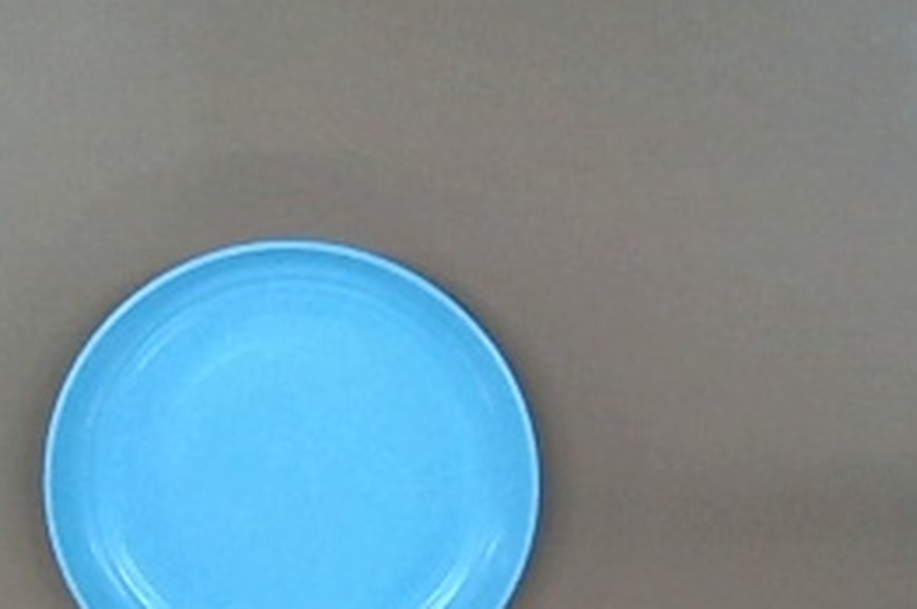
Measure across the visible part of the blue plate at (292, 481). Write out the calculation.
Physical size ≈ 20.0 cm
Edge pixels: (43, 483), (540, 483)
Size in the image = 540 - 43 = 497 px
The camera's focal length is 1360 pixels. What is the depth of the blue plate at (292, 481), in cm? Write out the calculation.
Distance from the camera = focal length × physical size / size in the image = 1360 × 20.0 / 497 = 54.7 cm
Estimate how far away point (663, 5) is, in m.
0.535
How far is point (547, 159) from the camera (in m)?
0.545
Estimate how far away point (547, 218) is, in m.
0.550
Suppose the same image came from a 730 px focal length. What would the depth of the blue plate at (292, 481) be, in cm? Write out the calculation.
Distance from the camera = focal length × physical size / size in the image = 730 × 20.0 / 497 = 29.4 cm
